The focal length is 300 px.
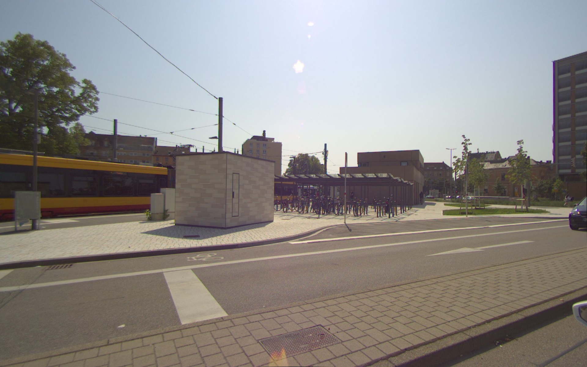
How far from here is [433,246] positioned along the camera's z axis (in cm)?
792

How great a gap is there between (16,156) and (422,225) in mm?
19763

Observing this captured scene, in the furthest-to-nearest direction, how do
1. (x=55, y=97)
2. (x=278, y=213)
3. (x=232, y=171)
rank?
(x=55, y=97) → (x=278, y=213) → (x=232, y=171)

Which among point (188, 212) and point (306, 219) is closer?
point (188, 212)

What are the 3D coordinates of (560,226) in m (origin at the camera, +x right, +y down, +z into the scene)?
(10.91, 1.63, 12.39)

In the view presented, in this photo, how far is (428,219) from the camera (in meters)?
15.4

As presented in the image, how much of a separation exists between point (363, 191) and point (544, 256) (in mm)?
32168

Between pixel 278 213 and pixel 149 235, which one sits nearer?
pixel 149 235

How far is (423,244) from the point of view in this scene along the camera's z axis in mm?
8173

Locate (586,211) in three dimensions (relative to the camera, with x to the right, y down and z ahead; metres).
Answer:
(11.80, 0.99, 12.21)

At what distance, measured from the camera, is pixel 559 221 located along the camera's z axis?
15.0 m

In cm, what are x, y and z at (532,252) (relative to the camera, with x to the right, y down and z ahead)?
(494, 134, 627)

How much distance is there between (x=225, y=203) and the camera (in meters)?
11.7

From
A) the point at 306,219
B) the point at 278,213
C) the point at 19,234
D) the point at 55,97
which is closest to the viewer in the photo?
the point at 19,234

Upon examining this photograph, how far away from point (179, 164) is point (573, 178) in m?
91.9

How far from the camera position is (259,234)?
9267mm

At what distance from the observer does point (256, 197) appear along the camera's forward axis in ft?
44.7

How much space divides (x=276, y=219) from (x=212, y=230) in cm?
446

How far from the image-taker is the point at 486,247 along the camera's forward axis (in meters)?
7.59

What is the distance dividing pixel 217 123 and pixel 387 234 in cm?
1302

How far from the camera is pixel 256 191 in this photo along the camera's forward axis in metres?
13.6

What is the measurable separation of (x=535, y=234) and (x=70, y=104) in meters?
54.4

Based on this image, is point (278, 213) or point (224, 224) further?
point (278, 213)
